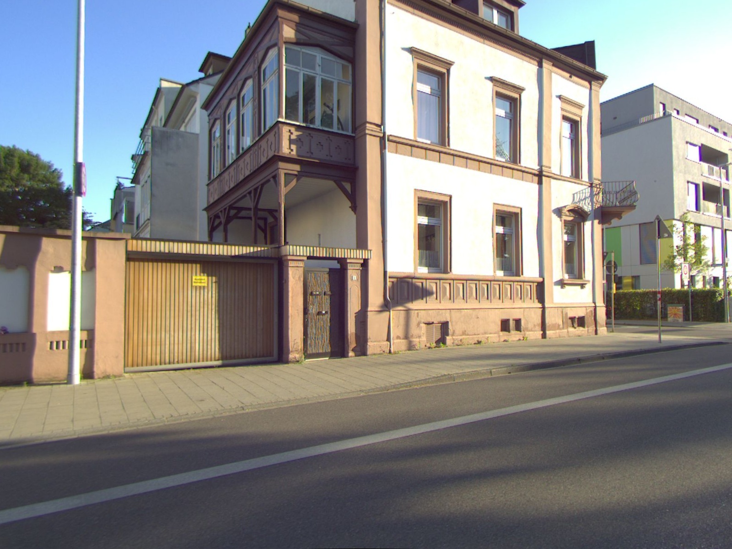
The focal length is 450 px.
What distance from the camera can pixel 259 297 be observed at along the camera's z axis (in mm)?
10250

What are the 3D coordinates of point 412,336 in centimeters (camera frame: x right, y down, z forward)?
(124, 159, 1204)

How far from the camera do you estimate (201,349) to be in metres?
9.53

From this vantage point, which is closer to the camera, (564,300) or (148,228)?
(564,300)

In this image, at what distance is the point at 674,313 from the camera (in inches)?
1054

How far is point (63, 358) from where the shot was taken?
7750 mm

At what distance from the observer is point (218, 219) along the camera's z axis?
14.7m

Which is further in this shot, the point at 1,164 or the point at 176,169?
the point at 1,164

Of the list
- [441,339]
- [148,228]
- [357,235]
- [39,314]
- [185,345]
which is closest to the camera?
[39,314]

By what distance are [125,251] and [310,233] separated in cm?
621

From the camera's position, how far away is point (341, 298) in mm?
11037

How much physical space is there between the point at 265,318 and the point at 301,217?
5.14 m

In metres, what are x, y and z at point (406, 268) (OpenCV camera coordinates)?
(1.07, -0.15, 12.09)

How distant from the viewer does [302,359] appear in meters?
10.4

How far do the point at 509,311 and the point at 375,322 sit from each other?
5.21 m

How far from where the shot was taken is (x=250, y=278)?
1016cm

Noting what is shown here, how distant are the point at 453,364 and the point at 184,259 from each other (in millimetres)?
5970

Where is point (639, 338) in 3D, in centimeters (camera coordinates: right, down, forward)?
(858, 192, 1417)

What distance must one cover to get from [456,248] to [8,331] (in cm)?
1044

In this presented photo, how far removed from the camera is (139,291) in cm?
892

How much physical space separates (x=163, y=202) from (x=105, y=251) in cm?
1222

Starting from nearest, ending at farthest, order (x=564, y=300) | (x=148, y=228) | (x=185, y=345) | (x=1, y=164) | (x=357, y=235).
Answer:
(x=185, y=345), (x=357, y=235), (x=564, y=300), (x=148, y=228), (x=1, y=164)

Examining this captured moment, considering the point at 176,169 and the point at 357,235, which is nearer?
the point at 357,235
